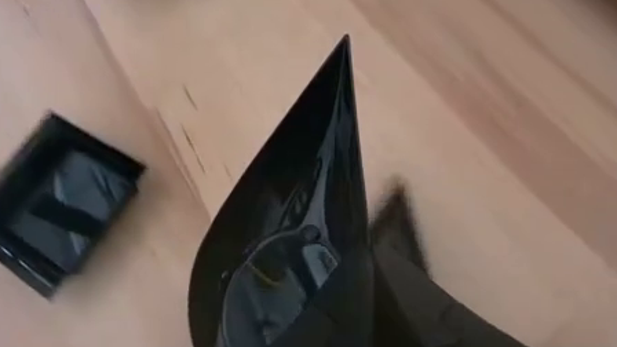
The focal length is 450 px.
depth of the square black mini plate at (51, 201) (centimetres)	19
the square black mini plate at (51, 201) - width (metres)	0.06
